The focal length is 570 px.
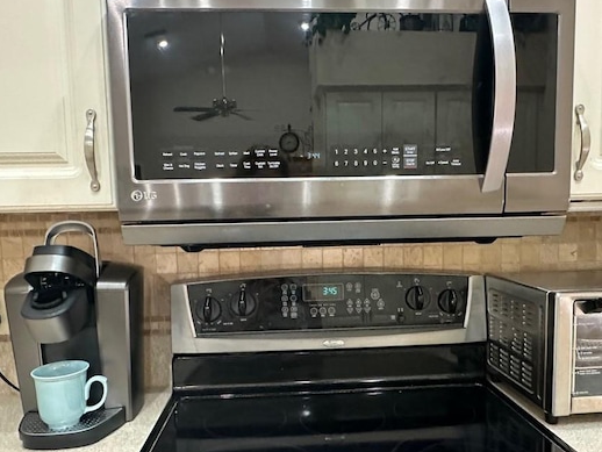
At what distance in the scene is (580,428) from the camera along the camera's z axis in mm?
964

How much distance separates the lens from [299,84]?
2.80ft

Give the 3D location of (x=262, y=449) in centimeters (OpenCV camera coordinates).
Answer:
(-7, 38, 96)

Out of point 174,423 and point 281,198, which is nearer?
point 281,198

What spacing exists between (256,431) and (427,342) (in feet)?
1.29

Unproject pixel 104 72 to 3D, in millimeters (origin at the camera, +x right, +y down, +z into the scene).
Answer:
(-308, -240, 910)

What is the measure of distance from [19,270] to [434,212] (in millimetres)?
845

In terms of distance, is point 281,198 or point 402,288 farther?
point 402,288

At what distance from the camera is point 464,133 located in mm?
878

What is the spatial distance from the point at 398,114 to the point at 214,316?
55cm

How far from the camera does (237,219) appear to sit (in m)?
0.88

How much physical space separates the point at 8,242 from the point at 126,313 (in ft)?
1.19

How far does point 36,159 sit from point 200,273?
412 millimetres

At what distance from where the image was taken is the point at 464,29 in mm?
863

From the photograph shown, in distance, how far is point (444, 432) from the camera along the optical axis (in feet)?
3.30

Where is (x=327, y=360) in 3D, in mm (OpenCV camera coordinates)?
(54, 278, 1168)

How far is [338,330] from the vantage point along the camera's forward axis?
1.16m

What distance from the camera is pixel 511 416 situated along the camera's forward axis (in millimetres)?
1042

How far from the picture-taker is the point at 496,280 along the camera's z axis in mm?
1144

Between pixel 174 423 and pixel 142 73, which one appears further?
pixel 174 423

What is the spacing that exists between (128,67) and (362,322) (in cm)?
65
